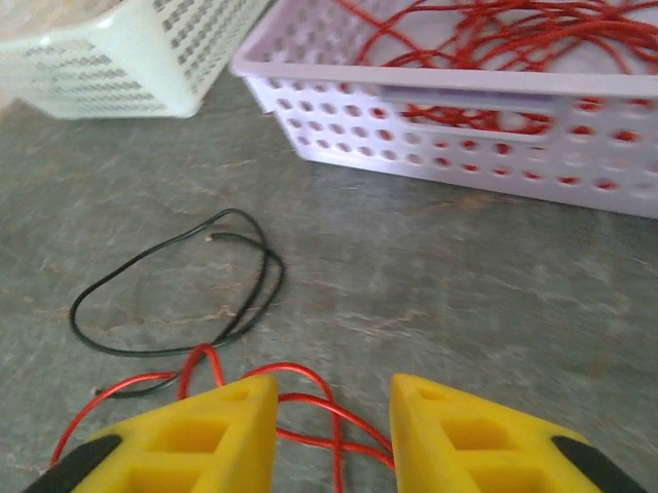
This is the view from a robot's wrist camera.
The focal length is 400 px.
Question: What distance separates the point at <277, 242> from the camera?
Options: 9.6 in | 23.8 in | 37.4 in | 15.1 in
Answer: 9.6 in

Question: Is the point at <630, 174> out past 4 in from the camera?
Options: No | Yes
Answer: Yes

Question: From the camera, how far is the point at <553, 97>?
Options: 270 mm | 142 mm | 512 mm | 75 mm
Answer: 142 mm

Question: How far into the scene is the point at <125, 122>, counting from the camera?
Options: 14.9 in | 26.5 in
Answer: 14.9 in

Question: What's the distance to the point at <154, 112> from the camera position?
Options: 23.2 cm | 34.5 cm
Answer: 34.5 cm

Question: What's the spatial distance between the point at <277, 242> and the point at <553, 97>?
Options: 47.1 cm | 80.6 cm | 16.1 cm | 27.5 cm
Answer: 16.1 cm

